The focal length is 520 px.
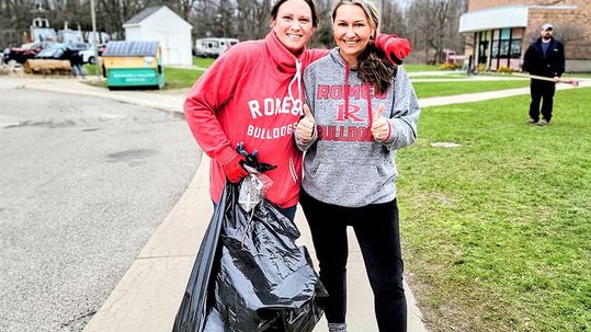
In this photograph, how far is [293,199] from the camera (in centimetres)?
236

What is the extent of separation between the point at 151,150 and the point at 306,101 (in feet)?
21.6

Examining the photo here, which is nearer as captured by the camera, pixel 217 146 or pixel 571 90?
pixel 217 146

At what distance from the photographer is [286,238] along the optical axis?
2.12m

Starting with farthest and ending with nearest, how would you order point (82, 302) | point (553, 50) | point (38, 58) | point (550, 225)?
point (38, 58)
point (553, 50)
point (550, 225)
point (82, 302)

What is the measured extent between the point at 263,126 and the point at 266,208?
36 centimetres

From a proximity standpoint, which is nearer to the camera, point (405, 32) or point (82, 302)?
point (82, 302)

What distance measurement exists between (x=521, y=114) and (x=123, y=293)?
9673mm

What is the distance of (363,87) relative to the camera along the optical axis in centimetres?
218

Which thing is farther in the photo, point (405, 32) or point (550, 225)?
point (405, 32)

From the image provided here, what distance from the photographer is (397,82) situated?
7.27 feet

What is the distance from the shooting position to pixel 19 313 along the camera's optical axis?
10.2 feet

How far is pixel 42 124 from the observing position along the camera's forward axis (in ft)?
37.1

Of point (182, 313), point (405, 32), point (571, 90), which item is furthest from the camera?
point (405, 32)

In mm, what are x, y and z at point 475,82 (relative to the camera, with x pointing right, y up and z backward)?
(7228, 3349, -20400)

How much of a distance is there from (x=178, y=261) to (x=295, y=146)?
1.90 m

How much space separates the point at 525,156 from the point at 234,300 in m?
5.85

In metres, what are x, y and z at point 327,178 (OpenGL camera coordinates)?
(0.14, -0.05, -2.23)

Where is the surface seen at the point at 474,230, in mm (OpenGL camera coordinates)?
(1450, -524, -4132)

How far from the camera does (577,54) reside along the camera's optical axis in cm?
3016

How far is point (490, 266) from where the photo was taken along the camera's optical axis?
3.44m

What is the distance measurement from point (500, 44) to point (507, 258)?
33482mm

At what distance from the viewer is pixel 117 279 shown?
359cm
